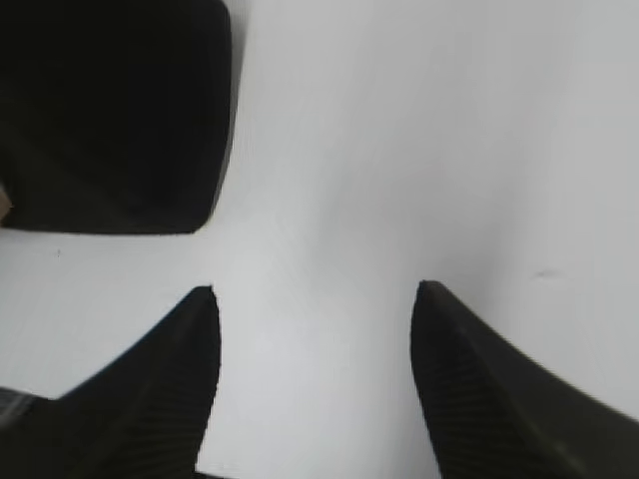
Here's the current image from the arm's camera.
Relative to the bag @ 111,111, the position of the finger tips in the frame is lower.
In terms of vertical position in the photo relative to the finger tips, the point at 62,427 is further down.
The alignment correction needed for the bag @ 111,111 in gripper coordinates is 86 mm left and 29 mm up.
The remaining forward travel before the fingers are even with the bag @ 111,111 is 116 mm.
